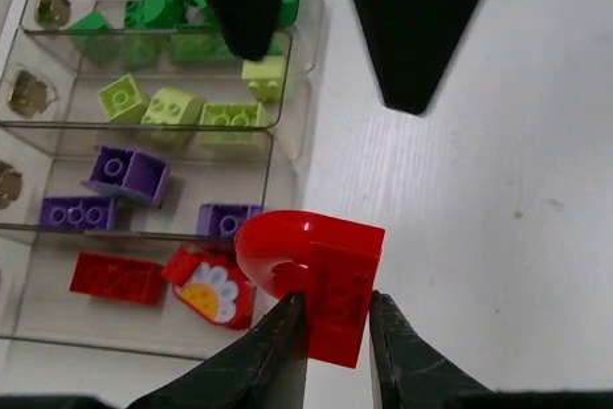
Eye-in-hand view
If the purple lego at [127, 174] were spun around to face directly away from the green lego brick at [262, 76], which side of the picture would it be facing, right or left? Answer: left
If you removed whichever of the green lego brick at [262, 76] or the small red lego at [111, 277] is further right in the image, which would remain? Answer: the small red lego
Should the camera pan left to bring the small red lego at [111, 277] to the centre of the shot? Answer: yes
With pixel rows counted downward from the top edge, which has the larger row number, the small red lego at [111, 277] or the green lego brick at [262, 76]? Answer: the small red lego
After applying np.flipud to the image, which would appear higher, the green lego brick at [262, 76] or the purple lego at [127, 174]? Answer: the purple lego
